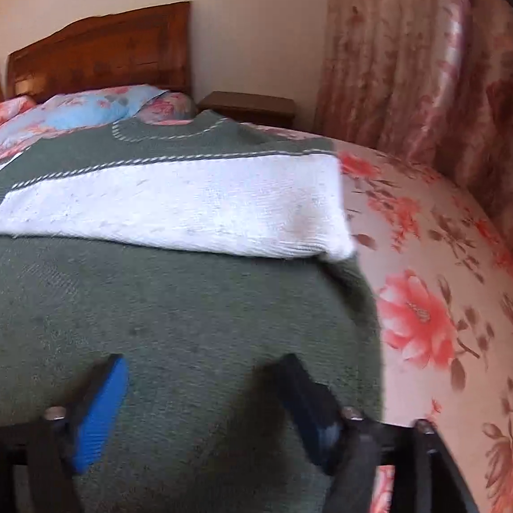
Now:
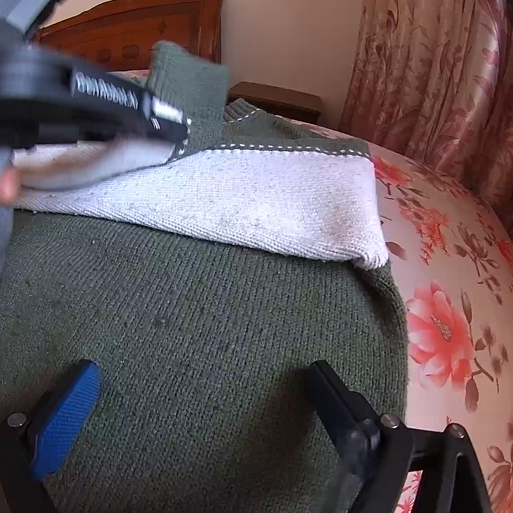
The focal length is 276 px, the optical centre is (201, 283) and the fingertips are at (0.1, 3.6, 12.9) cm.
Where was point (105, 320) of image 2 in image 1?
[84, 332]
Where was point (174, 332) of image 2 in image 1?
[148, 338]
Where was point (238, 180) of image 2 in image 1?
[203, 190]
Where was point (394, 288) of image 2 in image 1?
[362, 278]
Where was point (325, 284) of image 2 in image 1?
[292, 281]
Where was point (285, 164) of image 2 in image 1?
[249, 169]
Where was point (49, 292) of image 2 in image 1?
[32, 310]
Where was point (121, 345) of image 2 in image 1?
[101, 353]
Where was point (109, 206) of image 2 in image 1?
[83, 226]
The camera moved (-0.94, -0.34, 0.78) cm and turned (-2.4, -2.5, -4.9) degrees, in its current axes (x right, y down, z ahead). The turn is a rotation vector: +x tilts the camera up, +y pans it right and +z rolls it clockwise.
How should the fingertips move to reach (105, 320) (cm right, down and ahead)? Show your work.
In image 1: (84, 332)
Lens distortion: too large to triangulate
Depth by eye: about 12.8 cm
Right of the camera: about -4.7 cm
Down from the camera: about 1.8 cm
From the fingertips = (right, down, depth) - fingertips = (-4.7, 1.8, 12.8) - (0.1, 3.6, 12.9) = (-4.8, -1.8, -0.1) cm
Between the fingers? maybe
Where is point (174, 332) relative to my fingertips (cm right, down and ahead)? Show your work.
In image 1: (148, 338)
Lens distortion: small
Without the rotation = (148, 338) rotated by (2.4, 2.5, 4.9) degrees = (157, 322)
Disparity in x = 157 - 174 = -17 px
Pixels from centre = 157 - 201 = -44 px
Depth = (focal length * move right - pixels from centre * move ahead) / disparity = (276 * (-0.94) - (-44) * 0.78) / (-17) = (-259.44 - (-34.32)) / (-17) = -225.12 / (-17) = 13.2 cm
Right of the camera = (x - centre x) * depth / focal length = (174 - 201) * 13.2 / 276 = -1.3 cm
Down from the camera = (y - centre y) * depth / focal length = (332 - 283) * 13.2 / 276 = 2.3 cm
From the fingertips = (right, down, depth) - fingertips = (-1.3, 2.3, 13.2) - (0.1, 3.6, 12.9) = (-1.4, -1.3, 0.3) cm
Between the fingers? maybe
